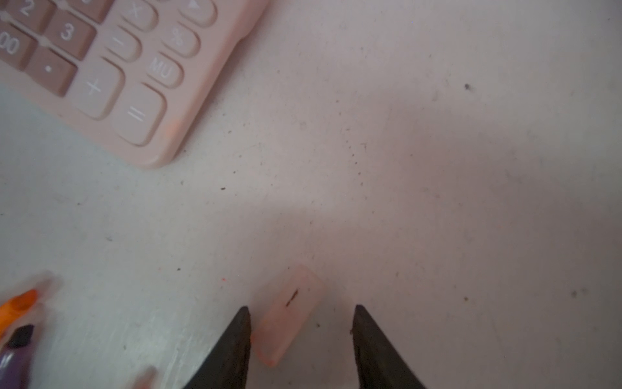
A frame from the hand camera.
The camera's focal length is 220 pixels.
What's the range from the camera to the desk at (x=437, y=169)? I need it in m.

0.110 metres from the camera.

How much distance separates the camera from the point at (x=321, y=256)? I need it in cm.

Maybe 10.3 centimetres.

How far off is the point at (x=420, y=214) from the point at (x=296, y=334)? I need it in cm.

7.9 centimetres

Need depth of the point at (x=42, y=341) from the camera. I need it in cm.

Roughly 9.5 centimetres from the viewpoint.

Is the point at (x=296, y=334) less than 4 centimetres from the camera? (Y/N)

N

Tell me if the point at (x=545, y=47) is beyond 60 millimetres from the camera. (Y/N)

Y

